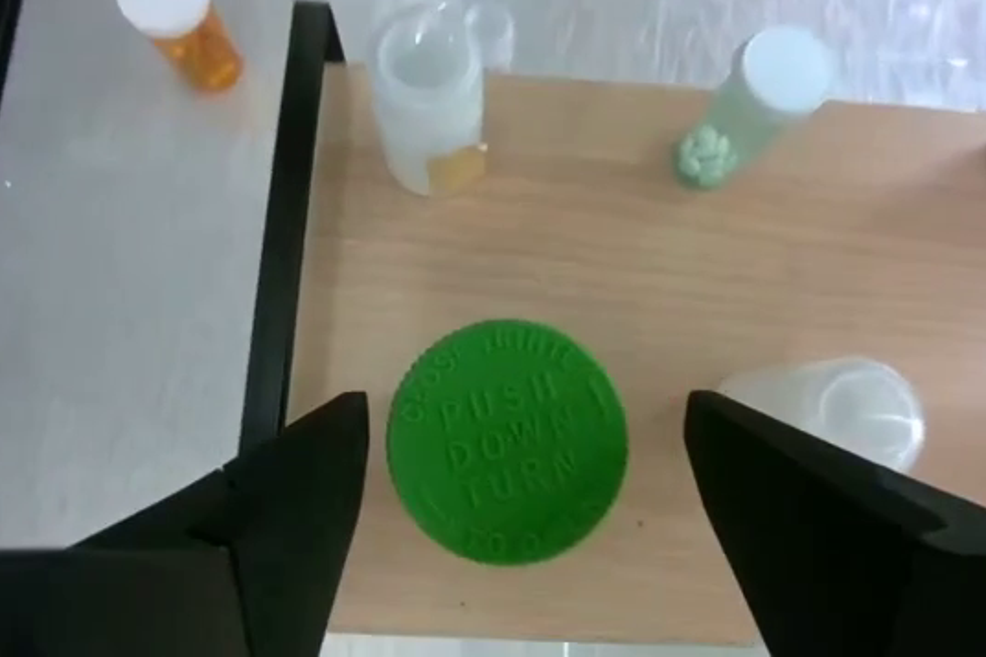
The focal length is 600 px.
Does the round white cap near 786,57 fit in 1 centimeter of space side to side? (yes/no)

no

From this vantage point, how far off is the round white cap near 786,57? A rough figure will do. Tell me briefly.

Approximately 16 centimeters.

